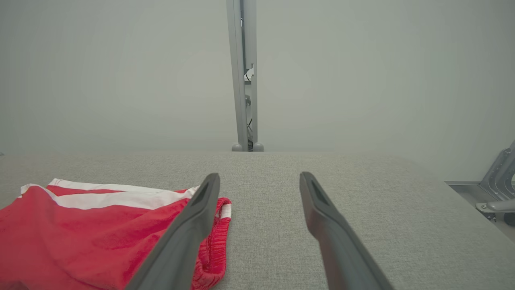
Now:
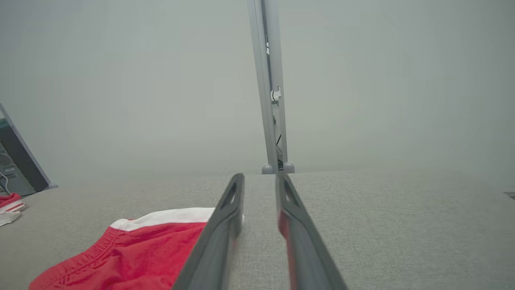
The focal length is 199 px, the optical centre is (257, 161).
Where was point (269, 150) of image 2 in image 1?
[240, 129]
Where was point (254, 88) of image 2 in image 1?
[227, 65]
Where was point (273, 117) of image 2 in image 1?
[246, 97]
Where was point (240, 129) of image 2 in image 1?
[211, 106]
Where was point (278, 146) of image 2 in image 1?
[250, 127]
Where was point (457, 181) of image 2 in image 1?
[401, 166]
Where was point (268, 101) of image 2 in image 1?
[241, 81]
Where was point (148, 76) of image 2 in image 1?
[111, 39]
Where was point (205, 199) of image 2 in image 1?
[168, 171]
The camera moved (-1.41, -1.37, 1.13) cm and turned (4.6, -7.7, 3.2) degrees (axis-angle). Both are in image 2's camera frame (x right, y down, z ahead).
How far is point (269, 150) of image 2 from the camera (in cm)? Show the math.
In image 1: (240, 129)
Lens distortion: small
With the camera's turn undone = (240, 129) rotated by (-4.6, 7.7, -3.2) degrees = (266, 146)
Shift in y = 146 - 150 = -4 px, too small to triangulate
Estimated depth: about 70.2 cm
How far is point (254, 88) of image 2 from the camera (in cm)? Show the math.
In image 1: (227, 65)
Lens distortion: small
With the camera's turn undone = (227, 65) rotated by (-4.6, 7.7, -3.2) degrees = (250, 86)
Shift in x = 250 - 254 = -4 px, too small to triangulate
Estimated depth: about 60.8 cm
